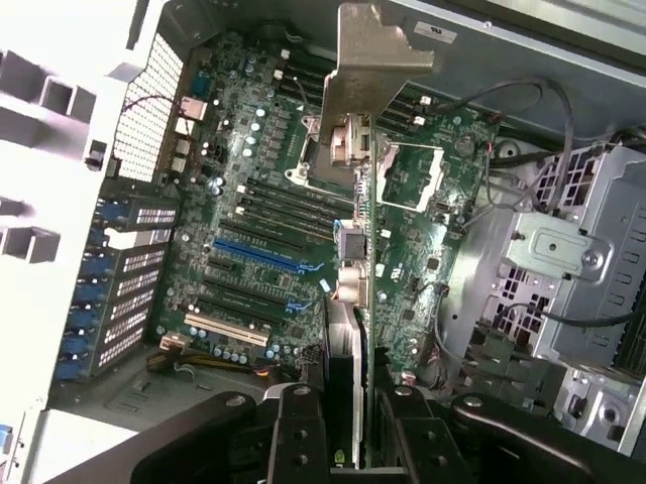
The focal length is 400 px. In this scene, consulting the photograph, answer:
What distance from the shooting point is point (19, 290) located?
420mm

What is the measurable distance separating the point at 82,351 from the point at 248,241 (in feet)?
0.566

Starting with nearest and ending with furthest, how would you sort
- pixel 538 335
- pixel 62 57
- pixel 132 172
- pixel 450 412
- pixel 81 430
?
pixel 450 412, pixel 81 430, pixel 132 172, pixel 538 335, pixel 62 57

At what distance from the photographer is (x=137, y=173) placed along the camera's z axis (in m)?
0.331

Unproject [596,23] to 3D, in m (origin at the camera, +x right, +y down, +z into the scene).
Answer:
(0.282, -0.230, 0.405)

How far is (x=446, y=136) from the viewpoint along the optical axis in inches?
15.80

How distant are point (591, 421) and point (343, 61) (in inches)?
14.33

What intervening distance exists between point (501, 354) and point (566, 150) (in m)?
0.181

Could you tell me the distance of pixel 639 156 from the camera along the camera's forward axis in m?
0.333

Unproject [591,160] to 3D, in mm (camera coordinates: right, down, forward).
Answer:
(237, -76, 345)

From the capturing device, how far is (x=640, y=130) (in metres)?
0.337

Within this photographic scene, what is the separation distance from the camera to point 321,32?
351mm

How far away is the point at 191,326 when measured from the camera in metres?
0.409

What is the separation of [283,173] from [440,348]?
244 mm

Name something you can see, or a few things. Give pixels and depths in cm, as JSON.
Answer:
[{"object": "bracket", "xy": [380, 62], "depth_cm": 9.8}, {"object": "gpu", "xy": [361, 252], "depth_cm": 13.8}, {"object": "green motherboard", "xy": [251, 191], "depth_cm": 39.4}, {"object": "metal drive cage", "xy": [565, 262], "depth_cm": 33.4}]

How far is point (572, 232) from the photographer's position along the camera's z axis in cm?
33.3

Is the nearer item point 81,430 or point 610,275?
point 81,430

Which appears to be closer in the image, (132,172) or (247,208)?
(132,172)
